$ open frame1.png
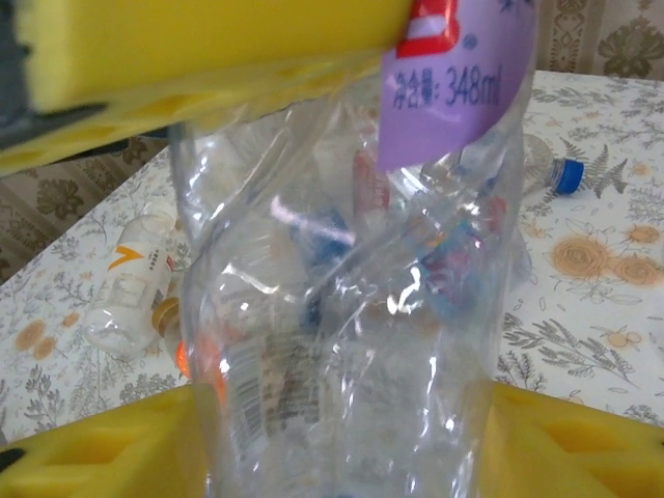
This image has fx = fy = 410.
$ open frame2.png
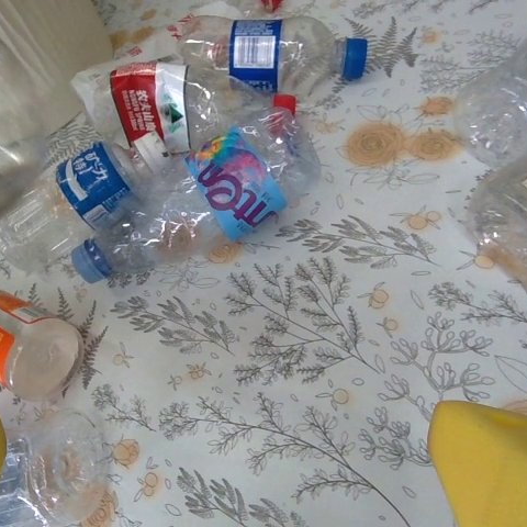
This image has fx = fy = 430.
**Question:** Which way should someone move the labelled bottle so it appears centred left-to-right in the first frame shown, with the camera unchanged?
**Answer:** Right

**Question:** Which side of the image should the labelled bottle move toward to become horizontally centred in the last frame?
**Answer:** Right

